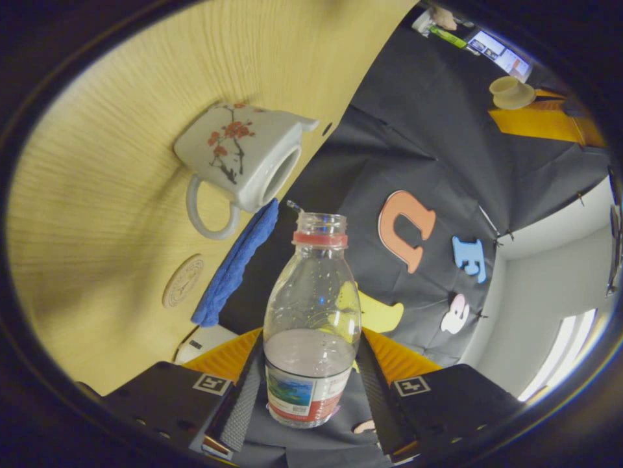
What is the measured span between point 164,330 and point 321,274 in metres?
0.348

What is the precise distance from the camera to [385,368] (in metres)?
0.078

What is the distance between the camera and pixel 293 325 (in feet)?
0.336

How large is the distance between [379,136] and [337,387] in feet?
3.610

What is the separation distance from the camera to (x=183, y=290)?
0.910ft

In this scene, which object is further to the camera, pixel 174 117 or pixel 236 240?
pixel 236 240

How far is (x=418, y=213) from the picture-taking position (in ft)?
2.930

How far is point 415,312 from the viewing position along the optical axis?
788 millimetres

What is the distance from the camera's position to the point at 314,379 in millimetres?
91

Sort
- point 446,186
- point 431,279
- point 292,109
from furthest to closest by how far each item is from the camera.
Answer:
point 446,186, point 431,279, point 292,109

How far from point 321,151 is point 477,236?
3.711ft

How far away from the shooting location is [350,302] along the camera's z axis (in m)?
0.111

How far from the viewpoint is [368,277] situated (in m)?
0.762

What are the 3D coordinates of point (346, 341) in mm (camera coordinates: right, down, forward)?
(19, 68, 102)

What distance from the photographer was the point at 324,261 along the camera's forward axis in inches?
4.56

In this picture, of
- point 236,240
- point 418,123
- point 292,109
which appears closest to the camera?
point 292,109

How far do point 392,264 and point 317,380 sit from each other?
785mm

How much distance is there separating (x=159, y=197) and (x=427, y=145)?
1105 millimetres

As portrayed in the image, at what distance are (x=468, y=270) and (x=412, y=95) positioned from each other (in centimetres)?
106.9

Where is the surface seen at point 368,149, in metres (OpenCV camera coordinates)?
(0.265, -0.454, 0.891)

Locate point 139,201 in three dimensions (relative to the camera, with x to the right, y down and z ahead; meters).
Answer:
(-0.121, -0.027, 0.108)

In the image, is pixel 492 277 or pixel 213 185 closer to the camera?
pixel 213 185

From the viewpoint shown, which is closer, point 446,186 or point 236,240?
point 236,240
